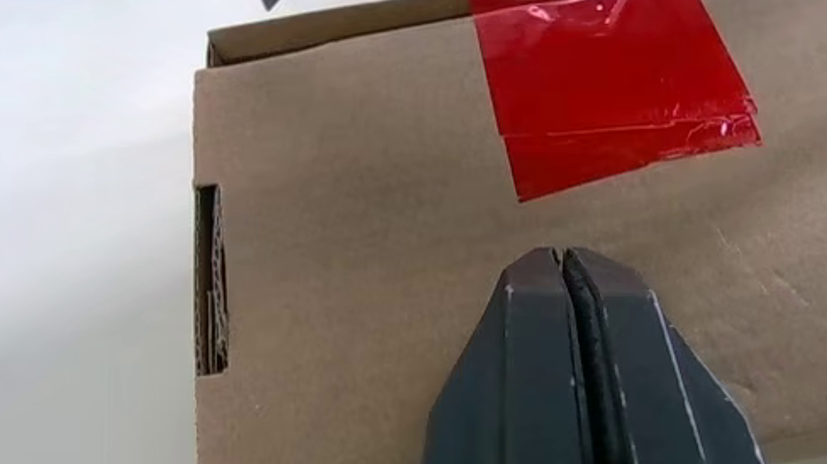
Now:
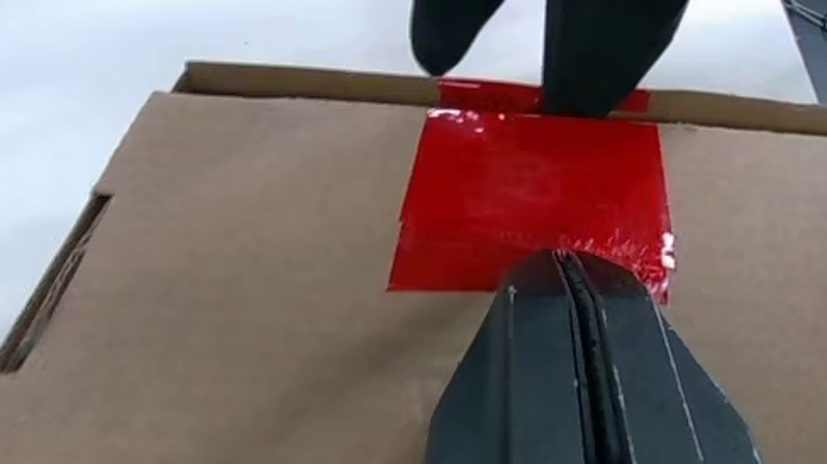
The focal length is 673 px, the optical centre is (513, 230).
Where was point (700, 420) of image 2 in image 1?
on the gripper
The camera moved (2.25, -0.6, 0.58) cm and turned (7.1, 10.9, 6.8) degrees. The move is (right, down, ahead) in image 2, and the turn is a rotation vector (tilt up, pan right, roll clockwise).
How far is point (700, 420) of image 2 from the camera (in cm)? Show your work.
Same point in image 1: it moves with the camera, so can't triangulate
Estimated depth ≈ 6.2 cm
